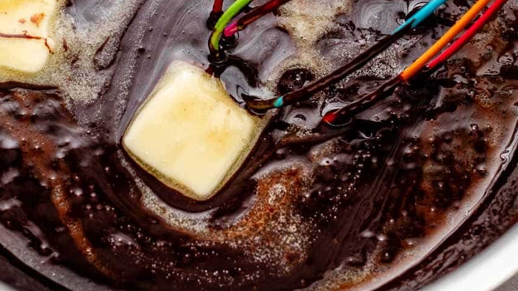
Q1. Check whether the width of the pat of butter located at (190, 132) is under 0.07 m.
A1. Yes

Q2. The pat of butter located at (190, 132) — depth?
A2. About 0.350 m

